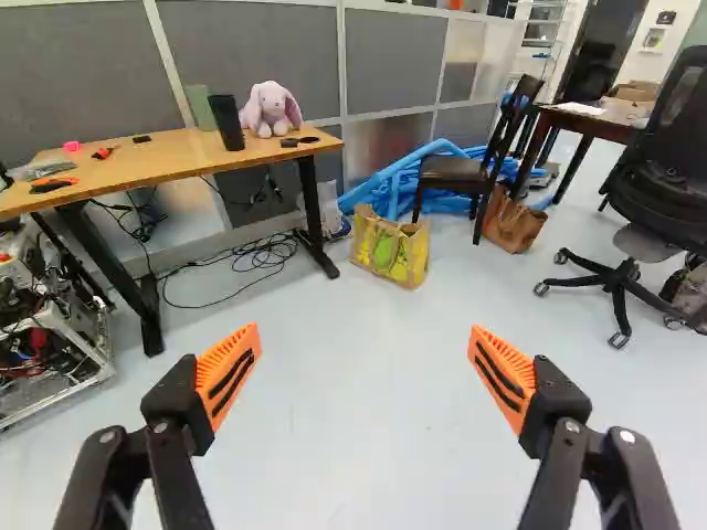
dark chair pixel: (478, 166)
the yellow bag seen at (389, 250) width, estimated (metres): 0.31
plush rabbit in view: yes
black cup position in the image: (227, 122)
